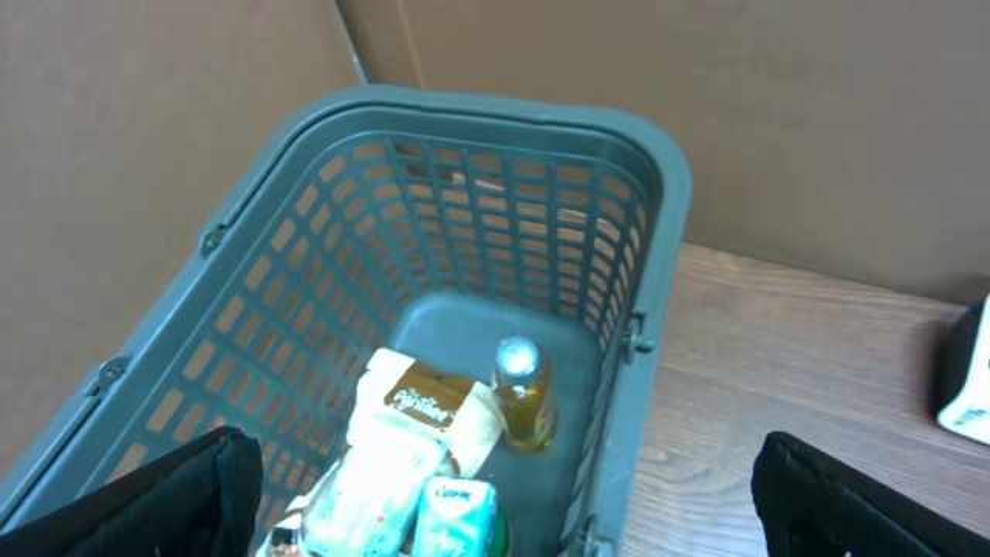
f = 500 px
1. Find the left/right offset of the basket located at x=441, y=222 relative to the tips of the gripper.
a: 5 cm to the right
b: 5 cm to the left
b
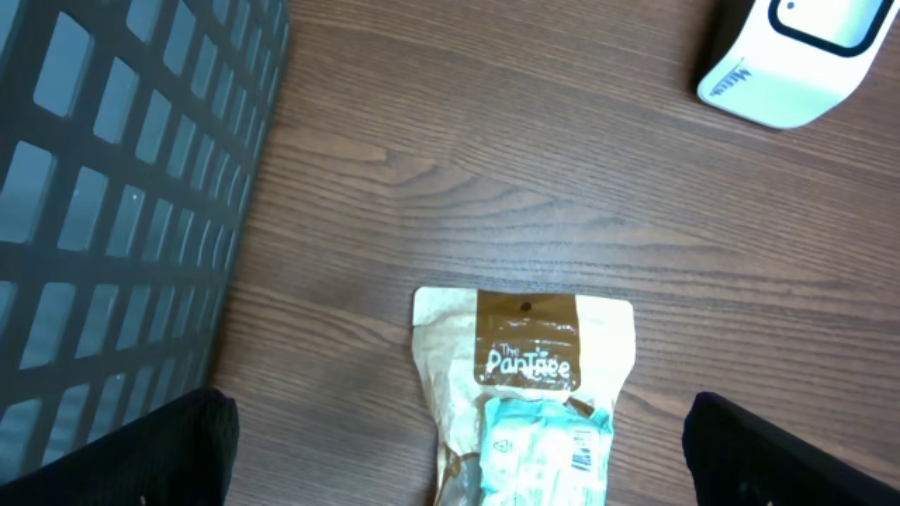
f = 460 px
2. Find the left/right offset of the snack pouch located at x=523, y=357 relative to the tips of the gripper.
a: 5 cm to the right
b: 5 cm to the left
a
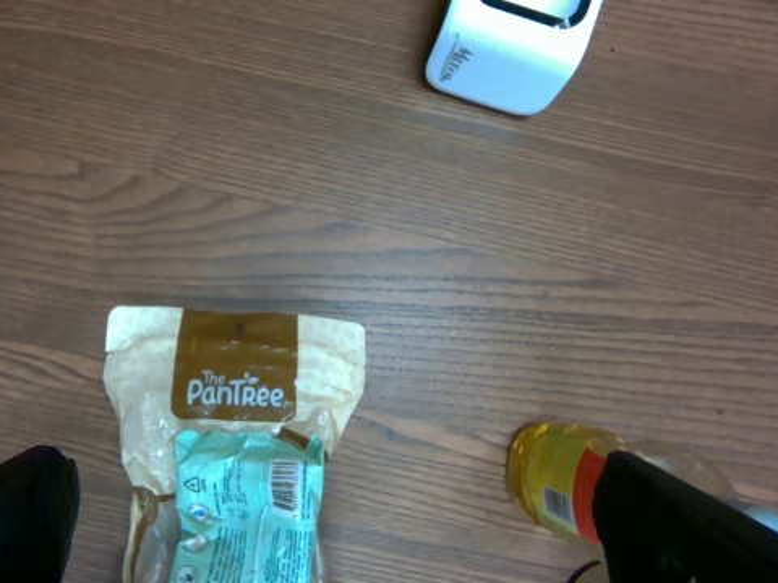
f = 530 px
3. Find the left/right offset of the white scanner located at x=509, y=47 relative to the tips of the gripper.
a: 11 cm to the right
b: 11 cm to the left
a
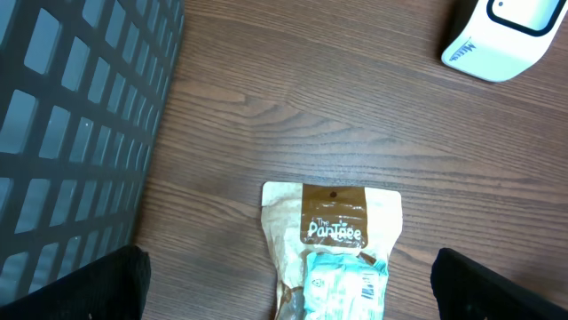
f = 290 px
4. Find the left/right offset of the snack pouch located at x=332, y=226 relative to the tips of the gripper.
a: 5 cm to the right
b: 5 cm to the left
a
